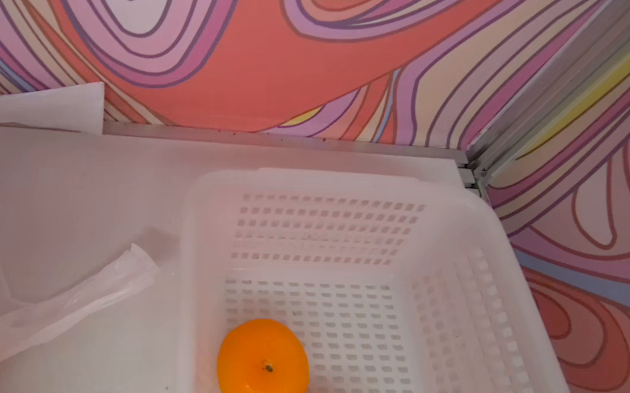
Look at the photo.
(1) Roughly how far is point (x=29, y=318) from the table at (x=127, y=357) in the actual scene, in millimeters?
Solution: 97 millimeters
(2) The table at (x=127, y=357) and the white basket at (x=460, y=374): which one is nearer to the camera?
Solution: The table
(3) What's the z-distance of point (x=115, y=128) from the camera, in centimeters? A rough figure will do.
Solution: 46 centimeters
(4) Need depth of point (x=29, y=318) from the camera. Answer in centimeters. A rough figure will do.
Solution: 30 centimeters
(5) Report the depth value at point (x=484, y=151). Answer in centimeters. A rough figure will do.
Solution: 60 centimeters
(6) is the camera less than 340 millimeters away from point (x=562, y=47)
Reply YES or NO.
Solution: NO
